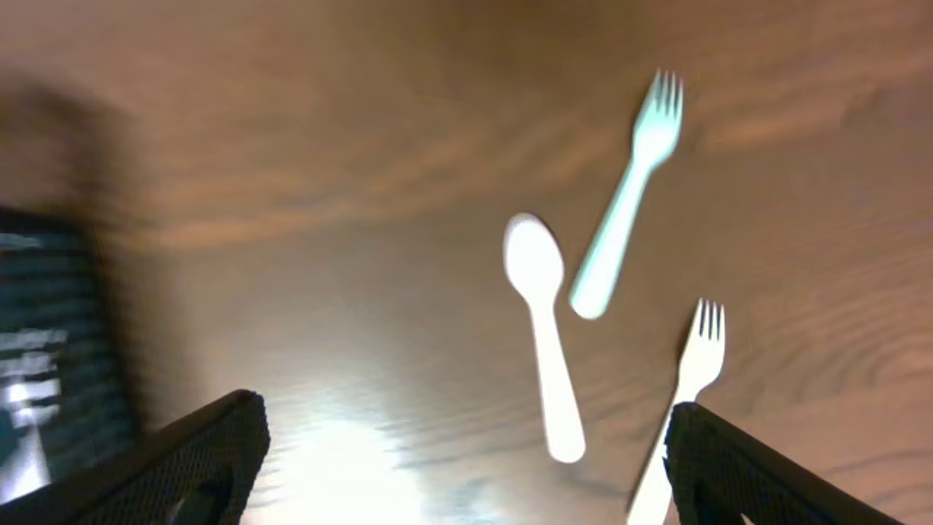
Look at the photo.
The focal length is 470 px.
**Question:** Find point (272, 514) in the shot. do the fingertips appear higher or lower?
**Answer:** higher

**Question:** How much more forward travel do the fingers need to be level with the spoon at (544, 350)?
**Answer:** roughly 18.1 cm

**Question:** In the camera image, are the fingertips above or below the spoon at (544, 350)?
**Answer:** below

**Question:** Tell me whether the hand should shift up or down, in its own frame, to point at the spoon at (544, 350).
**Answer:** down

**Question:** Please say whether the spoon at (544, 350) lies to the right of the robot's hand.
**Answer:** yes

